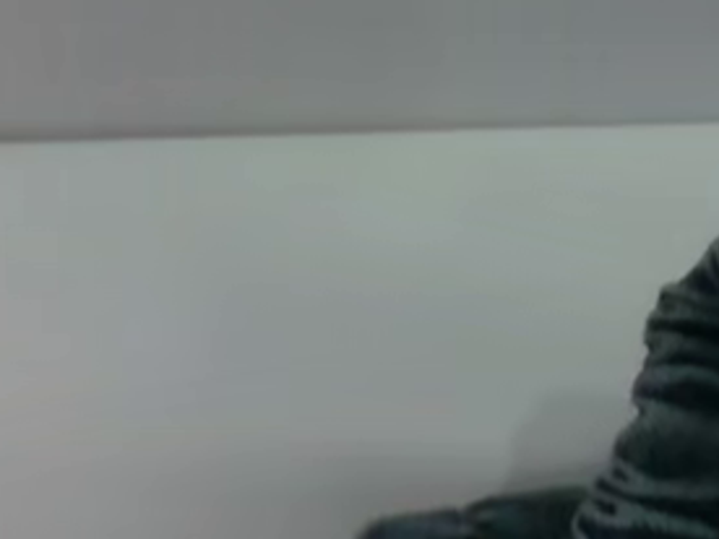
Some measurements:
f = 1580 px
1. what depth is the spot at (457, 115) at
Approx. 33.0 cm.
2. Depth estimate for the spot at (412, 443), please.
Approx. 27.7 cm.
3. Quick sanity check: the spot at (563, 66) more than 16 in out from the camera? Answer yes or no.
No.
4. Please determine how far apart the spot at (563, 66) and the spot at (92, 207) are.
Approx. 10.0 cm.
